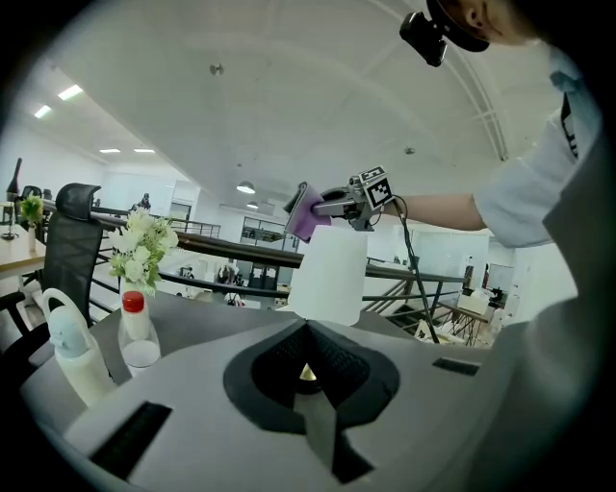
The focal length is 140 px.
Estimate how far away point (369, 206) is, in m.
0.309
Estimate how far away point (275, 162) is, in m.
3.855
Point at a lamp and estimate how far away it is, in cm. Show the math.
Location: (329, 273)
Edge pixels: (300, 269), (364, 279)
Size in pixels = √((364 - 300)² + (279 - 269)²) = 65 px
True size ≈ 12.5 cm
Depth = focal length × true size / size in pixels = 140 × 12.5 / 65 = 26.9 cm
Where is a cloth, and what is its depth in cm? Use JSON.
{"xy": [306, 216], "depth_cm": 34.3}
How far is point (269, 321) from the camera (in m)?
0.524
